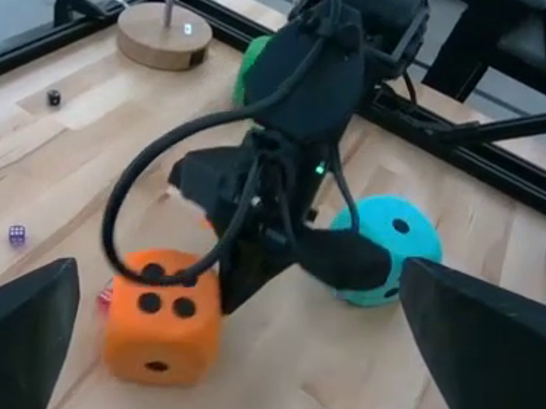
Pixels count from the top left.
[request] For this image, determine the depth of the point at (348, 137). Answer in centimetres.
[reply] 68.0 cm
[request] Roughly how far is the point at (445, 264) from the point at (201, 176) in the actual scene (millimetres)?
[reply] 358 mm
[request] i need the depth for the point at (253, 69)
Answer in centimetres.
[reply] 28.2 cm
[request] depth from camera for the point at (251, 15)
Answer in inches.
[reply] 32.7 in
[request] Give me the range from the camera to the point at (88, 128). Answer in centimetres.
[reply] 53.7 cm
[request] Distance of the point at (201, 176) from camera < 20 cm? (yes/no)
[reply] no
